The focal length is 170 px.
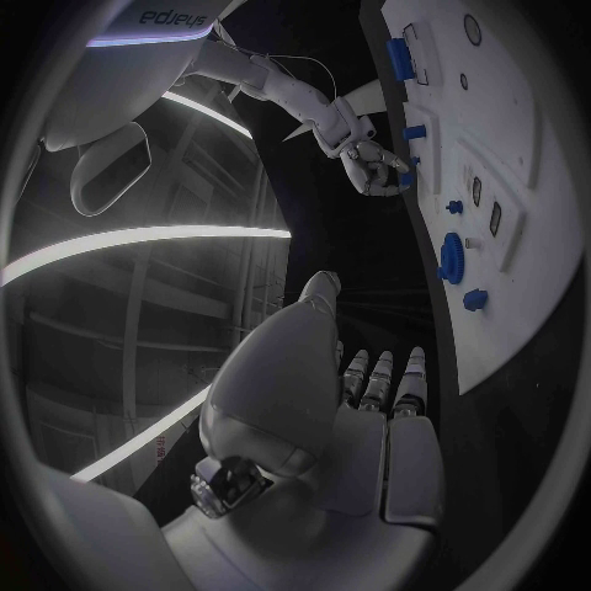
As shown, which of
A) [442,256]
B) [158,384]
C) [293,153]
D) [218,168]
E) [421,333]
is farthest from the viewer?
[218,168]

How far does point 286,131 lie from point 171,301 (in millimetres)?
1777

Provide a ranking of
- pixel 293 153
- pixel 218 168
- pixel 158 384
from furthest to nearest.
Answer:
pixel 218 168
pixel 158 384
pixel 293 153

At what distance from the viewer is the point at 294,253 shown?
1630mm

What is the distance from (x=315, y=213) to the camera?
1435 mm

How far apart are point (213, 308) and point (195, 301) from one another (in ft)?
0.80

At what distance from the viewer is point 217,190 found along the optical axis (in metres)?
2.19

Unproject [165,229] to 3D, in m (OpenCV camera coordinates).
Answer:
(-1.150, -0.458, 1.149)

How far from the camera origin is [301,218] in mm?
1534

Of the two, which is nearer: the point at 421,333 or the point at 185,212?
the point at 421,333

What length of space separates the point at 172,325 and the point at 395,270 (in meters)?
2.50

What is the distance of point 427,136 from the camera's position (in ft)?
0.53

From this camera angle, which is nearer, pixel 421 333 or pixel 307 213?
pixel 421 333

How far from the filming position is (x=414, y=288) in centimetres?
92.5

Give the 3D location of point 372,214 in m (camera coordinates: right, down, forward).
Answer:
(0.568, -0.498, 1.166)

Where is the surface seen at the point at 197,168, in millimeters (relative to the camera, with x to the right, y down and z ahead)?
(-1475, -1495, 1935)

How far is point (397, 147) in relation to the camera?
0.42m

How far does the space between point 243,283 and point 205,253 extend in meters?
0.69

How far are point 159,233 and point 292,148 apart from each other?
4.139 feet

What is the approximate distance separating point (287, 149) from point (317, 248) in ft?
2.40

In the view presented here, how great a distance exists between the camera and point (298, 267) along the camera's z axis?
1.57m

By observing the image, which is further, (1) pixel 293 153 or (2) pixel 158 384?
(2) pixel 158 384

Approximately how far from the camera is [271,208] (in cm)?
300.2
